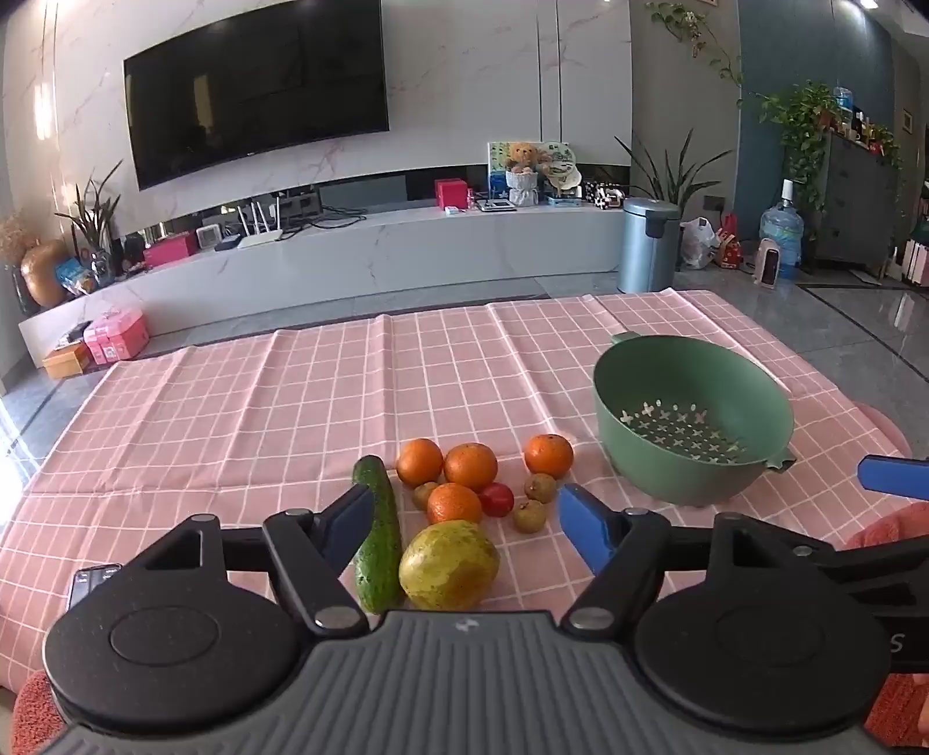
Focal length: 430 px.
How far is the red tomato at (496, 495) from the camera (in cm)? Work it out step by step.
Physical size ≈ 2.9 cm
Opposite edges: (492, 482), (502, 516)
Apparent size = √((502 − 492)² + (516 − 482)²) = 35 px
Distance from the camera = focal length × physical size ÷ apparent size = 430 × 2.9 ÷ 35 = 35.6 cm
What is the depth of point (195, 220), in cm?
168.6
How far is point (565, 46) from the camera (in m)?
1.498
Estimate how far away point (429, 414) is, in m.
0.464
